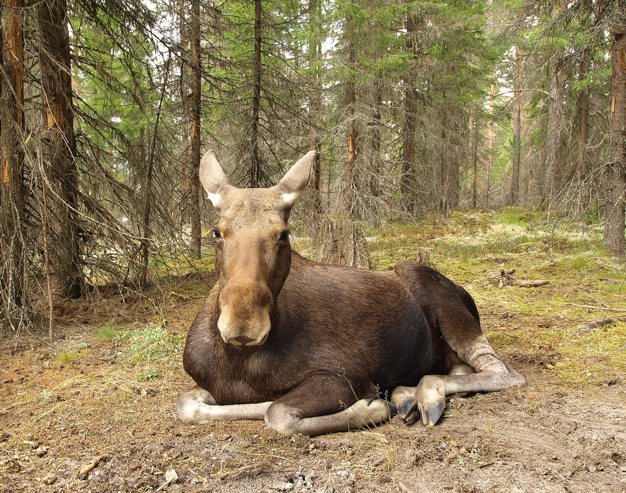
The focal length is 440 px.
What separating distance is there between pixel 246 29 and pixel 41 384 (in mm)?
9927

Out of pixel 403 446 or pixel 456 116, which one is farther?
pixel 456 116

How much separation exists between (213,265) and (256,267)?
8.57 m

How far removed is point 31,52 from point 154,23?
198 centimetres

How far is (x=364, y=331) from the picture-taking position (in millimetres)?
4414

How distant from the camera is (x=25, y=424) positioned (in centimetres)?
374

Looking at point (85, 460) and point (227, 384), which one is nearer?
point (85, 460)

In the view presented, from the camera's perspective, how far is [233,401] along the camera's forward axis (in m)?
3.80

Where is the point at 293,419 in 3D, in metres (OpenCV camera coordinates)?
(-0.15, 1.34, 3.38)

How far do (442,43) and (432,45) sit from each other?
421 millimetres

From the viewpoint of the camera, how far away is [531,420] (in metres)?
3.63

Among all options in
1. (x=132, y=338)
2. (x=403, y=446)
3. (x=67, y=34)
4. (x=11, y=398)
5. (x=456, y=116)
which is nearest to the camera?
(x=403, y=446)

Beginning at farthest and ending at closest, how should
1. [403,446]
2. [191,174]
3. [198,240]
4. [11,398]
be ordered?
[198,240]
[191,174]
[11,398]
[403,446]

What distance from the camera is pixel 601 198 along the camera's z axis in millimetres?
9984

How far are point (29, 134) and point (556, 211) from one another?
13.5m

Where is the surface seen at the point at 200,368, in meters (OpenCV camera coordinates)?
(-1.01, 1.08, 3.88)

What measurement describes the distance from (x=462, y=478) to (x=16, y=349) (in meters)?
5.52

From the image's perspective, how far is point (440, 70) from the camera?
1819 centimetres

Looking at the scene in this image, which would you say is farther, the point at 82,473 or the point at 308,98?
the point at 308,98

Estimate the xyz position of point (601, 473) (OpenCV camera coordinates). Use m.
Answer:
(1.86, 1.47, 2.82)

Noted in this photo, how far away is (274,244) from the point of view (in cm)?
341

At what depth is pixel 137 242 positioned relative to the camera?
293 inches

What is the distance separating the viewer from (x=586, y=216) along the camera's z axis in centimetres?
983
